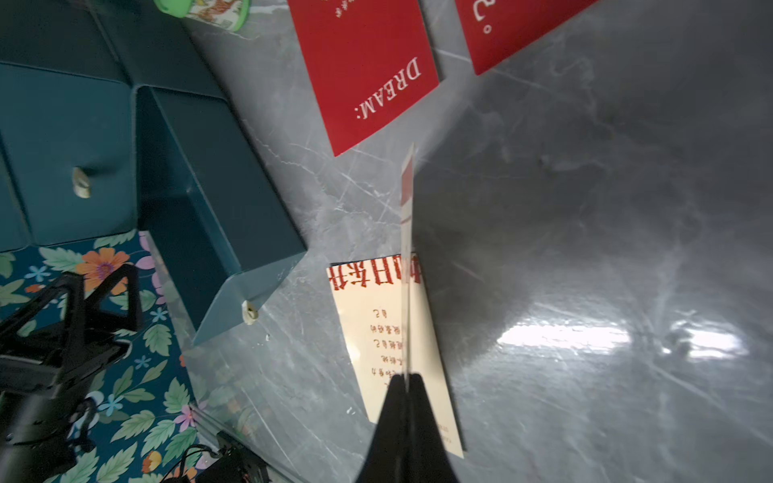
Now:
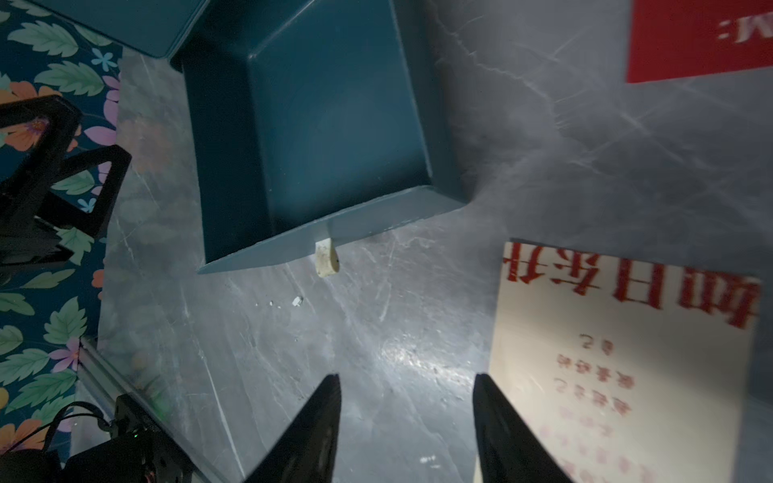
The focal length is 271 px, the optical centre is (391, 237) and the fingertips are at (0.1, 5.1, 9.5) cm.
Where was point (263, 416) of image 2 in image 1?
[281, 417]
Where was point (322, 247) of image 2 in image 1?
[245, 307]
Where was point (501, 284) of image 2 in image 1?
[333, 294]
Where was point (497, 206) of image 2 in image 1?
[319, 246]
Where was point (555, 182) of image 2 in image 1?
[334, 223]
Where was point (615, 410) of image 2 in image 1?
[399, 348]
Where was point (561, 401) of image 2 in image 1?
[380, 352]
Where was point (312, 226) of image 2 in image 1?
[223, 294]
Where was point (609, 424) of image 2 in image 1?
[400, 357]
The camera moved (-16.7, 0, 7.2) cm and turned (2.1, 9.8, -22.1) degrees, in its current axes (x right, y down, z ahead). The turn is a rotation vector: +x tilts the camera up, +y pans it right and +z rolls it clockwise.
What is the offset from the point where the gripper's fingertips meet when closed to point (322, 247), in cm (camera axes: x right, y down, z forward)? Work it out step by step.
Match in image 1: (245, 307)
Lens distortion: small
Without the rotation = (245, 307) rotated by (-2.1, -9.8, 22.1) degrees = (157, 249)
Parallax in x = 157 - 322 = -165 px
Pixels from centre = 157 - 391 = -234 px
Depth = (focal length * move right - pixels from centre * move ahead) / parallax = (271 * (-16.7) - (-234) * 7.2) / (-165) = (-4525.7 - (-1684.8)) / (-165) = -2840.9 / (-165) = 17.2 cm
Right of the camera = (x - centre x) * depth / focal length = (322 - 391) * 17.2 / 271 = -4.4 cm
Down from the camera = (y - centre y) * depth / focal length = (247 - 237) * 17.2 / 271 = 0.6 cm
From the fingertips = (right, down, depth) - fingertips = (-4.4, 0.6, 17.2) - (0.1, 5.1, 9.5) = (-4.5, -4.5, 7.7) cm
Is that point where the fingertips would close? no
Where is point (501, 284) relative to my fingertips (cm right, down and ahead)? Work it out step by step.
Match in image 1: (333, 294)
Lens distortion: small
Without the rotation = (333, 294) rotated by (-2.1, -9.8, 22.1) degrees = (262, 271)
Parallax in x = 262 - 501 = -239 px
Pixels from centre = 262 - 391 = -129 px
Depth = (focal length * move right - pixels from centre * move ahead) / parallax = (271 * (-16.7) - (-129) * 7.2) / (-239) = (-4525.7 - (-928.8)) / (-239) = -3596.9 / (-239) = 15.0 cm
Right of the camera ~ 6.1 cm
Down from the camera ~ 2.4 cm
From the fingertips = (right, down, depth) - fingertips = (6.1, 2.4, 15.0) - (0.1, 5.1, 9.5) = (6.0, -2.7, 5.5) cm
Is that point where the fingertips would close? no
